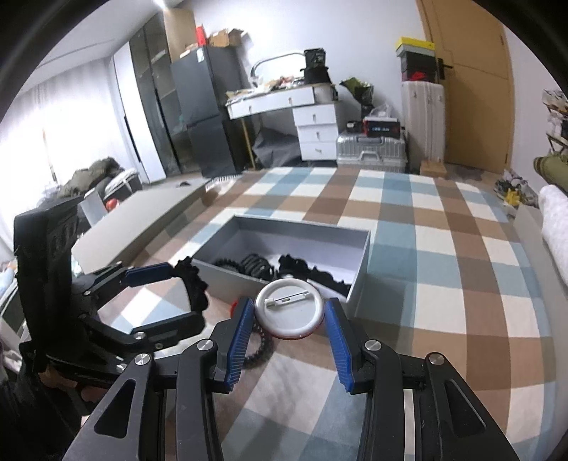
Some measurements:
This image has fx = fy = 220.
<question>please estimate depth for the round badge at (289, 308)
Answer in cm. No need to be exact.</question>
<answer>12cm, roughly.</answer>
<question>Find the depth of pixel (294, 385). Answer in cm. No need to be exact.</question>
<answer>About 17cm.</answer>
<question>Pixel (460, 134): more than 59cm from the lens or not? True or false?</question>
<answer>True.</answer>
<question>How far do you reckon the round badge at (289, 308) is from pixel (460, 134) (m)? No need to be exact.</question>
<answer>I get 2.25m.</answer>
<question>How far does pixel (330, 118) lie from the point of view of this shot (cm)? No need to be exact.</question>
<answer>Looks like 144cm.</answer>
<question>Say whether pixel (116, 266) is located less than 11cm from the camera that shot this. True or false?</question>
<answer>False.</answer>
